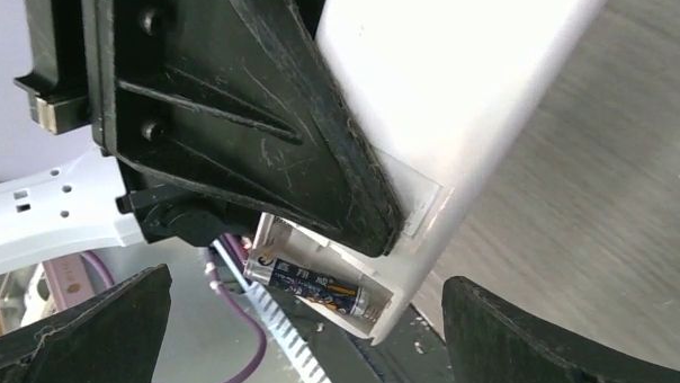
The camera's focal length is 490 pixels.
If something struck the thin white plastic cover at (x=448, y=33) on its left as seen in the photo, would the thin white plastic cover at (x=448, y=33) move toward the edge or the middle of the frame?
The edge
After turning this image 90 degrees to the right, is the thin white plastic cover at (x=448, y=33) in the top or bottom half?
Bottom
